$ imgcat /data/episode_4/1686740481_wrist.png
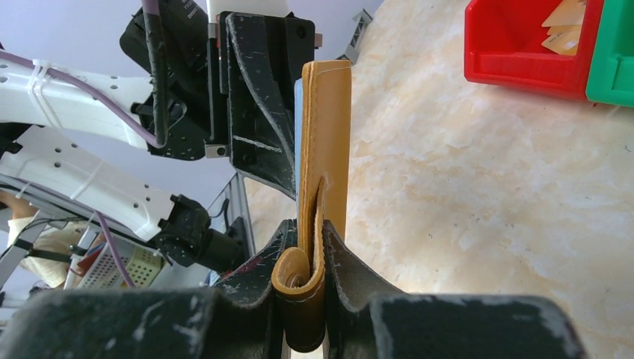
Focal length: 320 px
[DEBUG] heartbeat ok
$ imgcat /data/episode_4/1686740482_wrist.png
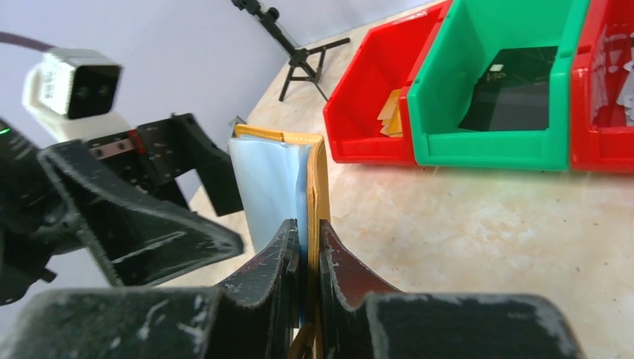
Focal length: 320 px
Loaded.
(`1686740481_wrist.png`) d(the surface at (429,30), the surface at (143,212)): 0.50 m.
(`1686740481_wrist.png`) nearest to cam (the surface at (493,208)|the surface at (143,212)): The surface at (493,208).
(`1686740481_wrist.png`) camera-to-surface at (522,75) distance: 0.27 m.
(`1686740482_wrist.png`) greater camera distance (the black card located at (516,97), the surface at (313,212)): The black card located at (516,97).
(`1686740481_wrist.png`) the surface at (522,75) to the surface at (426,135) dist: 0.12 m.
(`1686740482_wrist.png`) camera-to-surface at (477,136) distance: 0.26 m.
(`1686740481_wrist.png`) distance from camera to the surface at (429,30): 0.48 m.
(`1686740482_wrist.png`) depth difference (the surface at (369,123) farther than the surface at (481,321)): 0.39 m.
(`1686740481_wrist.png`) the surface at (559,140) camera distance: 0.25 m.
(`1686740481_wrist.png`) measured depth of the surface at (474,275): 0.25 m.
